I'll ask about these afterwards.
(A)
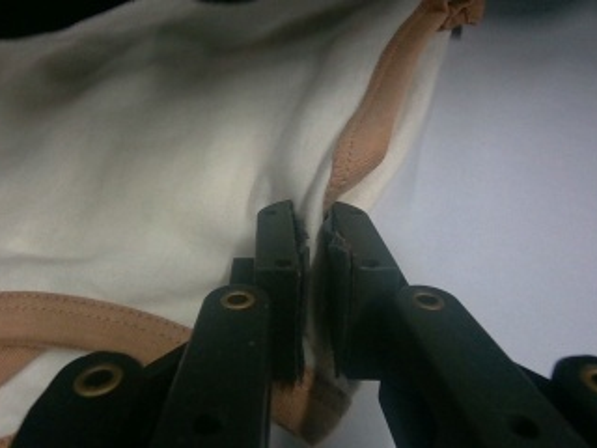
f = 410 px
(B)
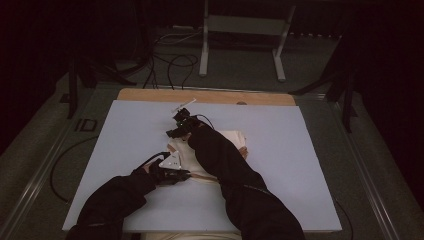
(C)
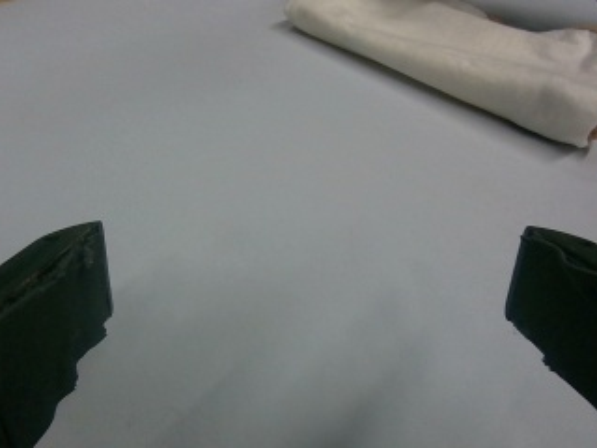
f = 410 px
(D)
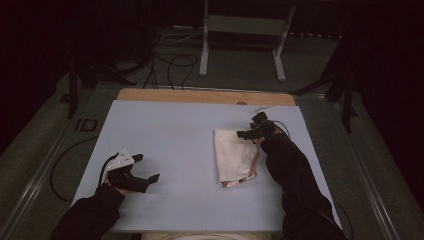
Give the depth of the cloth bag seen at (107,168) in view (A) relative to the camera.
10.8 centimeters.
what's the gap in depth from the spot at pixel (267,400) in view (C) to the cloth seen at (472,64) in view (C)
13.2 centimeters.
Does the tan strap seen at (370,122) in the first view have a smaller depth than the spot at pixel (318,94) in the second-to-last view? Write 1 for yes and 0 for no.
1
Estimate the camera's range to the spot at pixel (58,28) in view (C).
26.4 centimeters.
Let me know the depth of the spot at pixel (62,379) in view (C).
6.8 centimeters.
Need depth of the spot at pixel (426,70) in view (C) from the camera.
26.9 centimeters.
